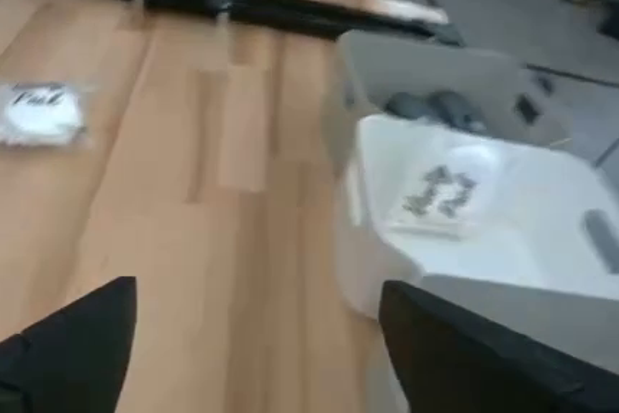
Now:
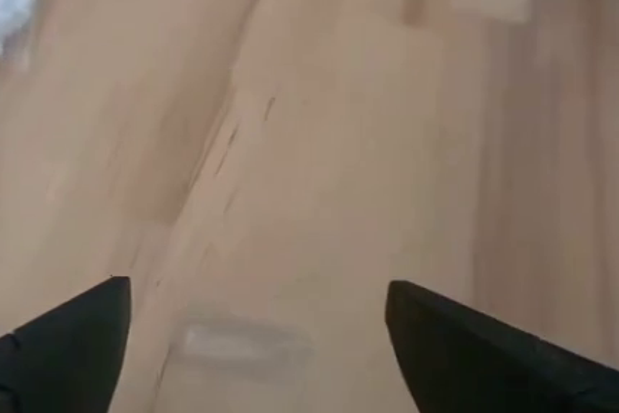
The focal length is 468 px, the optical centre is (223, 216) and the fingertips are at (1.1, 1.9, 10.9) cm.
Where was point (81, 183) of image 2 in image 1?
out of view
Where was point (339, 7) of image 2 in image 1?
[147, 197]
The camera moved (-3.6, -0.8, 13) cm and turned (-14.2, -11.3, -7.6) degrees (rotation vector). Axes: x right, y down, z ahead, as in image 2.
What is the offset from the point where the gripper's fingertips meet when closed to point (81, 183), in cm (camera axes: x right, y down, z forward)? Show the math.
In image 1: out of view, so can't triangulate
Depth by eye ≈ 17.6 cm
Right of the camera = (x - centre x) · depth / focal length = (81 - 223) · 17.6 / 468 = -5.3 cm
Down from the camera = (y - centre y) · depth / focal length = (183 - 216) · 17.6 / 468 = -1.2 cm
Offset = (right, down, depth) - fingertips = (-5.3, -1.2, 17.6) - (1.1, 1.9, 10.9) = (-6.4, -3.1, 6.7) cm
Between the fingers? no
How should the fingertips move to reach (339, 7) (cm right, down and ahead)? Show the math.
In image 1: (147, 197)
Lens distortion: small
Without the rotation = (147, 197) rotated by (14.2, 11.3, 7.6) degrees = (250, 74)
Disparity in x = 250 - 339 = -89 px
Pixels from centre = 250 - 223 = 27 px
Depth = (focal length · move right - pixels from centre · move ahead) / disparity = (468 · (-3.6) - 27 · 13) / (-89) = (-1684.8 - 351) / (-89) = -2035.8 / (-89) = 22.9 cm
Right of the camera = (x - centre x) · depth / focal length = (339 - 223) · 22.9 / 468 = 5.7 cm
Down from the camera = (y - centre y) · depth / focal length = (7 - 216) · 22.9 / 468 = -10.2 cm
Offset = (right, down, depth) - fingertips = (5.7, -10.2, 22.9) - (1.1, 1.9, 10.9) = (4.6, -12.1, 12.0) cm
Between the fingers? no
